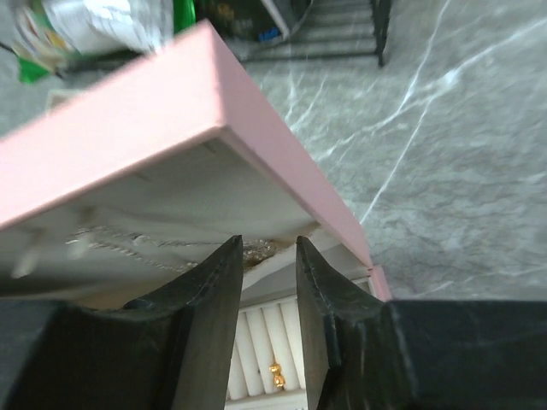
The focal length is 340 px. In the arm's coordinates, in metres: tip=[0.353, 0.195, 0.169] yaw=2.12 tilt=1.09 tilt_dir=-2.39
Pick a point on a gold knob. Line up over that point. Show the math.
Gold knob: pixel (276, 367)
Spot straight below the gripper: (341, 254)
Error right in the image: about -0.031 m
Error up in the image: about -0.078 m
Image right, in the arm's axes = (cos(yaw), sin(yaw)) = (cos(2.12), sin(2.12)) = (-0.522, 0.853)
Image up, in the arm's axes = (-sin(yaw), cos(yaw)) = (-0.853, -0.522)
Move = error right * image right + error up * image up = -0.031 * (-0.522, 0.853) + (-0.078) * (-0.853, -0.522) = (0.083, 0.014) m
New position = tip + move = (0.353, 0.195) + (0.083, 0.014) = (0.436, 0.209) m
Length of the move = sqrt(0.083^2 + 0.014^2) = 0.084 m
Lined up already (within 0.02 m)? 0.084 >= 0.02, so no
